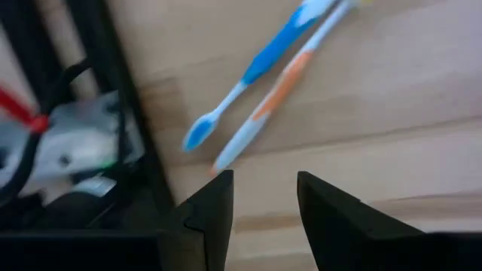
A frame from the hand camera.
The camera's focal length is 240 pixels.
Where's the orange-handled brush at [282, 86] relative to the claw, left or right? My answer: right.
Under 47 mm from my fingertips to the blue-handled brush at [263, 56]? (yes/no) No
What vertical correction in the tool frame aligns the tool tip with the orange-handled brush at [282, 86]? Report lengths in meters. It's 0.031 m up in the gripper's frame.
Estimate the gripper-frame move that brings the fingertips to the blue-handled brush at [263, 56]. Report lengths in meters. Move 0.003 m right, 0.051 m up and 0.072 m forward.
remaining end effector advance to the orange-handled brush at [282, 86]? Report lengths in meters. Approx. 0.075 m.
